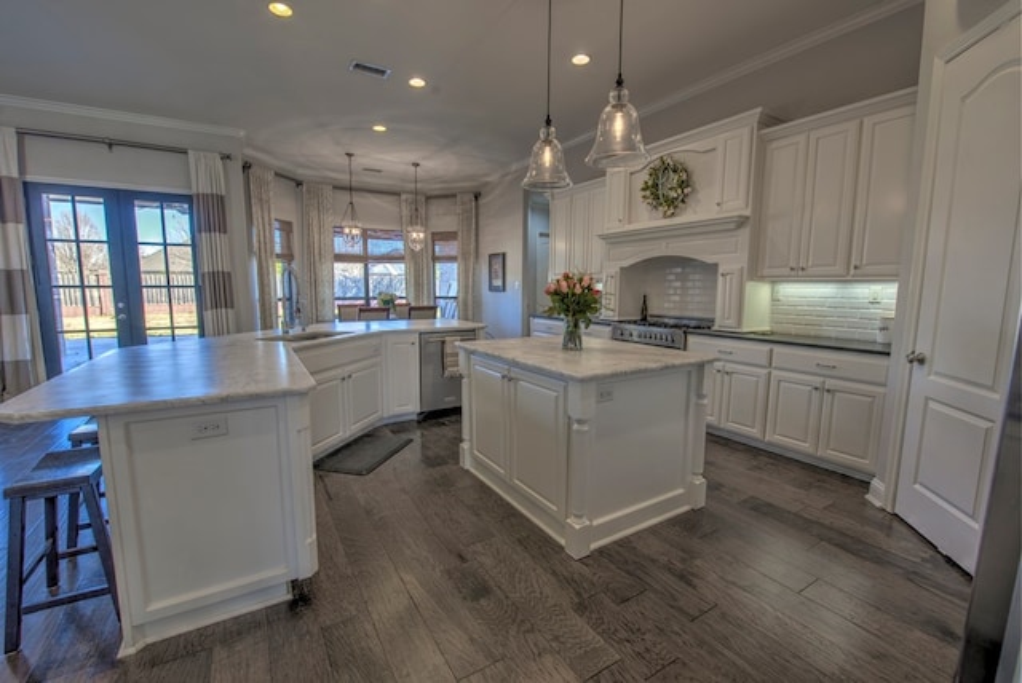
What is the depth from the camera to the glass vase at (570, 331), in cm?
271.1
